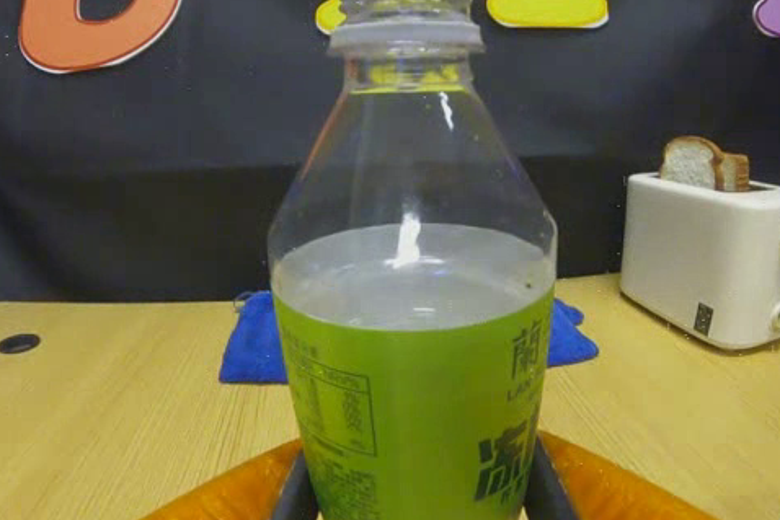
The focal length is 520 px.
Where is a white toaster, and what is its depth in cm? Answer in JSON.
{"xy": [713, 243], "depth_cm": 38.1}
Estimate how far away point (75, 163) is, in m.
0.532
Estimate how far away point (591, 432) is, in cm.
30.2
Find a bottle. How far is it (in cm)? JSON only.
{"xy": [416, 232], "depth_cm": 8.4}
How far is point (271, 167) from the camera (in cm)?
54.0
